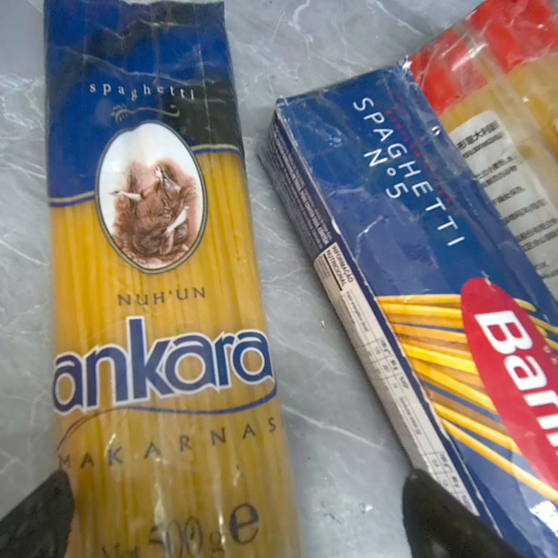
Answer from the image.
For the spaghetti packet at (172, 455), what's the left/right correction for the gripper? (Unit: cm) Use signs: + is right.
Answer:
-1.9
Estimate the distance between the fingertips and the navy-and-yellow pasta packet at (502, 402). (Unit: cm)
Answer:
8.9
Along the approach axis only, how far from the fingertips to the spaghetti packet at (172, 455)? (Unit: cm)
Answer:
0.8
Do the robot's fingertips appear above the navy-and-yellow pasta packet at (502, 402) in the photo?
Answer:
no
